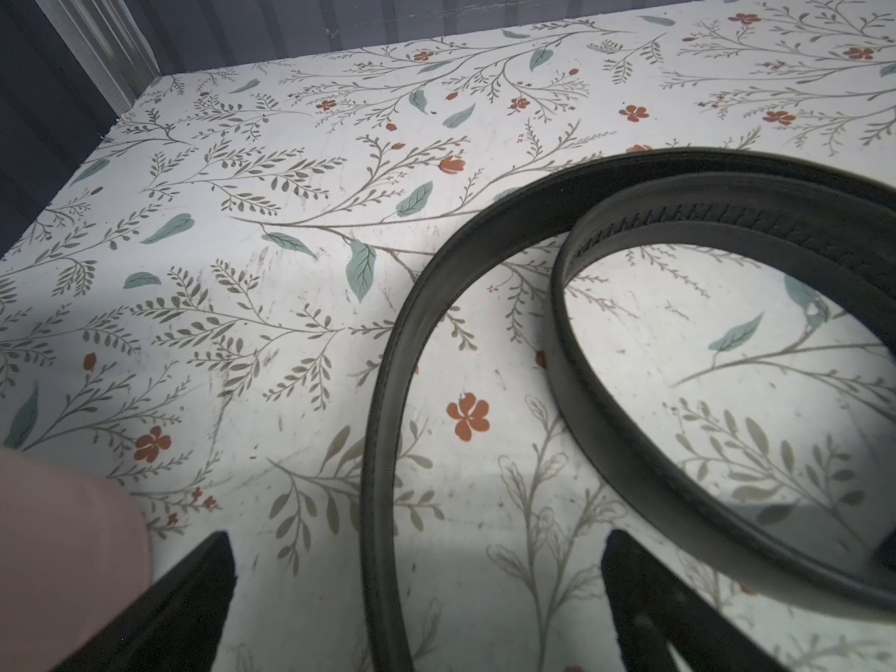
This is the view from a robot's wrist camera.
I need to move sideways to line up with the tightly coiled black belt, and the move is sixteen centimetres to the right.
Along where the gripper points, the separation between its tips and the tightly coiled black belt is eight centimetres.
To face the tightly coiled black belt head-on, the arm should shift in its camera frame up.
